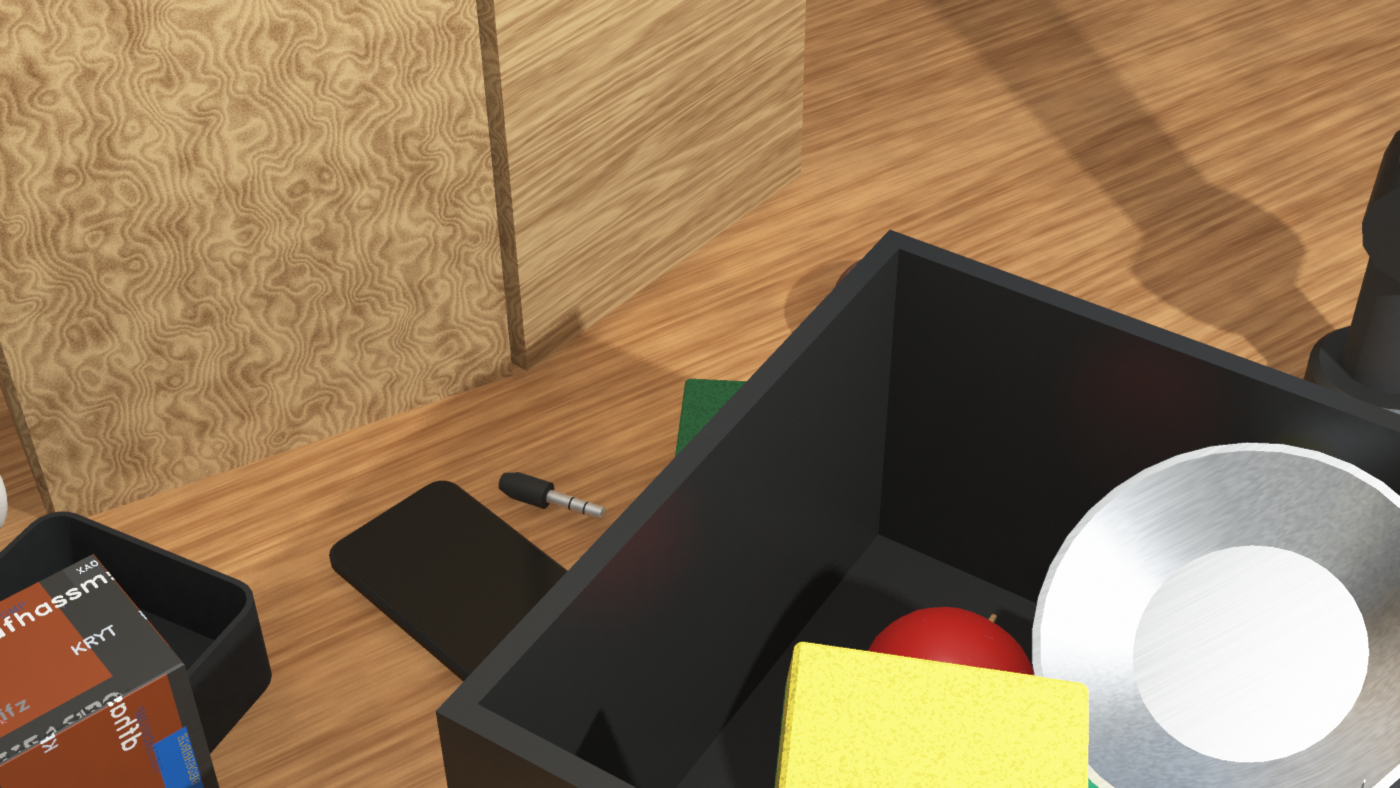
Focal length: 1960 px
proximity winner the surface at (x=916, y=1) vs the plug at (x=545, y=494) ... the plug at (x=545, y=494)
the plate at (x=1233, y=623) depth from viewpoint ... 68.1 centimeters
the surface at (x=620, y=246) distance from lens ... 101.5 centimeters
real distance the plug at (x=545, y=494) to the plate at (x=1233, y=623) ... 35.6 centimeters
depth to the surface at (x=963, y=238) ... 108.4 centimeters
